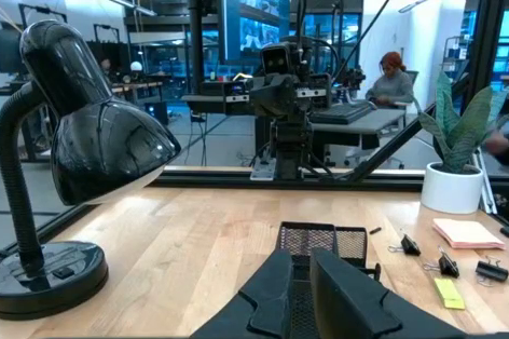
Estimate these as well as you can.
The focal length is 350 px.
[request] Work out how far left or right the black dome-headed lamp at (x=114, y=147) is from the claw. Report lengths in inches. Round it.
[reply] 6 left
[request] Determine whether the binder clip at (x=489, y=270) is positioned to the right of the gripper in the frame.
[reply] yes
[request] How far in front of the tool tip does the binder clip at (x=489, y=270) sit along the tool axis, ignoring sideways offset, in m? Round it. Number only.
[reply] 0.28
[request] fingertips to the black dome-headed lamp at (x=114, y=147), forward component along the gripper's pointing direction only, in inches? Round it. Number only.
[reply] 9
